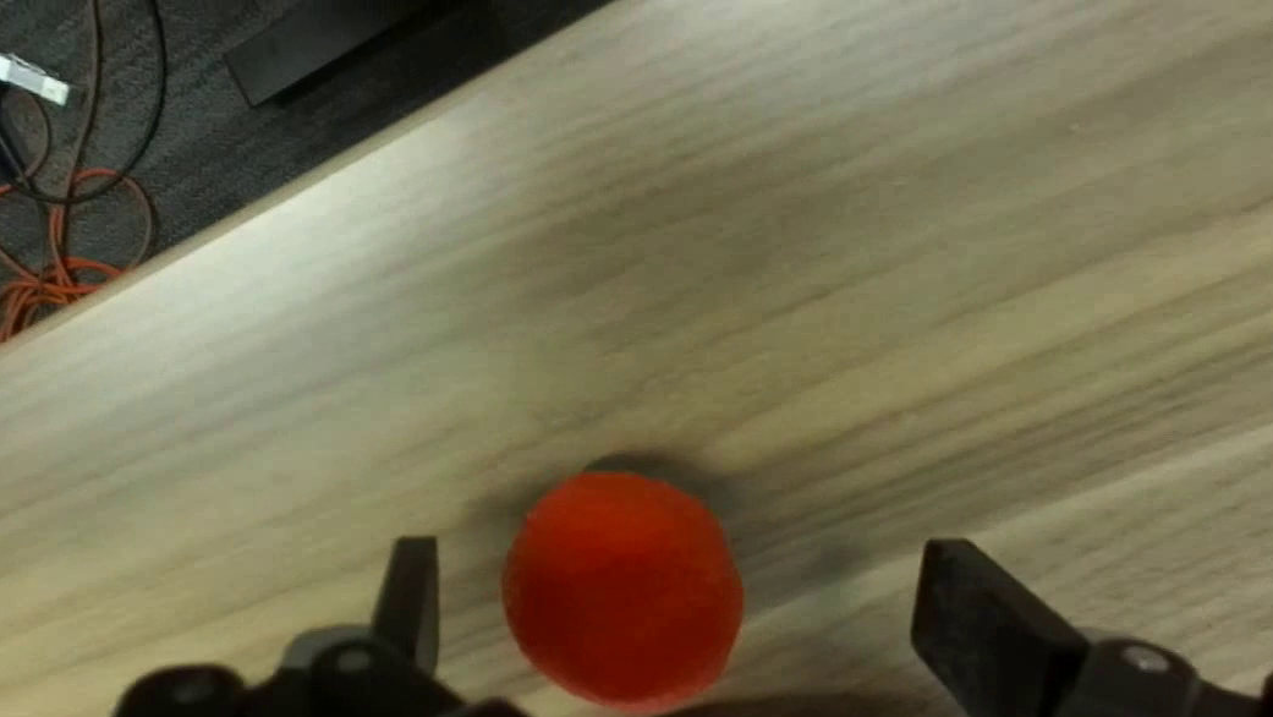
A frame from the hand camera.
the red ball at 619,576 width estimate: 43 millimetres
